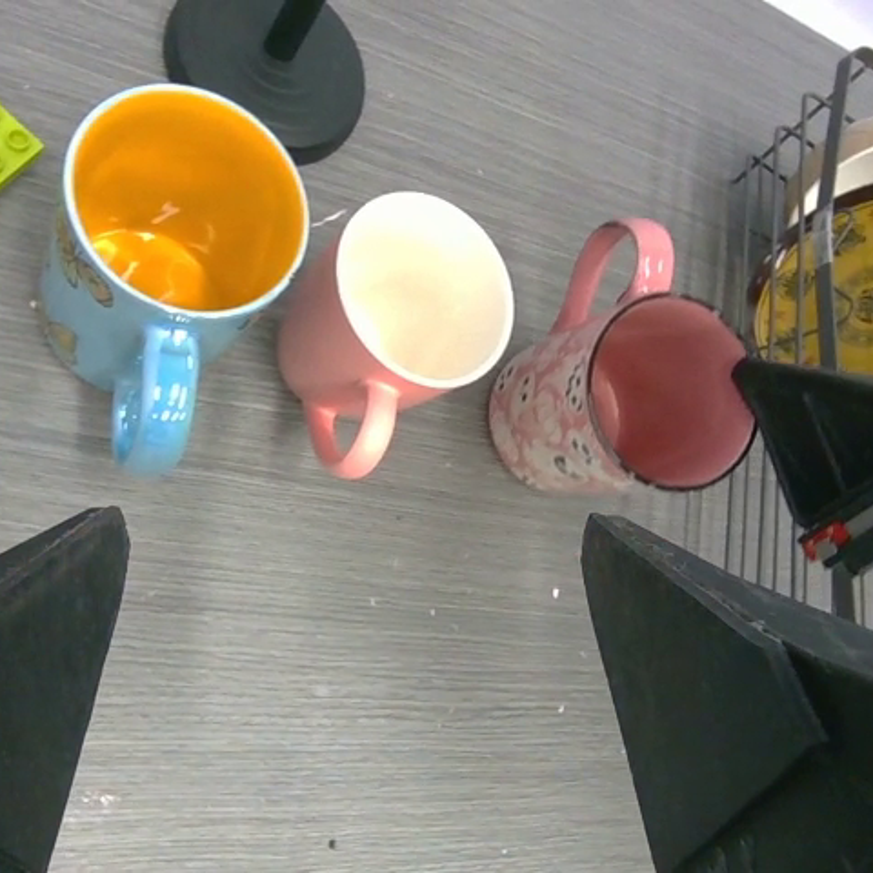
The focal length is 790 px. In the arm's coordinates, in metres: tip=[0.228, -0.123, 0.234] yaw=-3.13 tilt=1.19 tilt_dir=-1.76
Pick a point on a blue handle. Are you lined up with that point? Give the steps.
Blue handle: pixel (153, 391)
Spot straight below the gripper: (122, 604)
Offset right in the picture ≈ -0.013 m (measured in the arm's xy plane; from this camera angle, the point appears right of the landing spot)
Offset up in the picture ≈ 0.064 m
Picture right, in the arm's axes = (cos(yaw), sin(yaw)) = (cos(-3.13), sin(-3.13)) = (-1.000, -0.012)
Picture up, in the arm's axes = (-sin(yaw), cos(yaw)) = (0.012, -1.000)
Move = offset right × picture right + offset up × picture up = -0.013 × (-1.000, -0.012) + 0.064 × (0.012, -1.000) = (0.014, -0.064) m
Goal = tip + move = (0.228, -0.123) + (0.014, -0.064) = (0.242, -0.187) m
Length of the move = √(0.014² + (-0.064)²) = 0.066 m
Lined up (within 0.02 m)? 0.066 ≥ 0.02, so no
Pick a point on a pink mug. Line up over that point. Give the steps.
Pink mug: pixel (619, 410)
Spot straight below the gripper: (122, 604)
Offset right in the picture ≈ 0.235 m
Offset up in the picture ≈ 0.104 m
Picture right, in the arm's axes = (cos(yaw), sin(yaw)) = (cos(-3.13), sin(-3.13)) = (-1.000, -0.012)
Picture up, in the arm's axes = (-sin(yaw), cos(yaw)) = (0.012, -1.000)
Move = offset right × picture right + offset up × picture up = 0.235 × (-1.000, -0.012) + 0.104 × (0.012, -1.000) = (-0.234, -0.107) m
Goal = tip + move = (0.228, -0.123) + (-0.234, -0.107) = (-0.006, -0.230) m
Length of the move = √((-0.234)² + (-0.107)²) = 0.257 m
Lined up to begin with (within 0.02 m)? 0.257 ≥ 0.02, so no
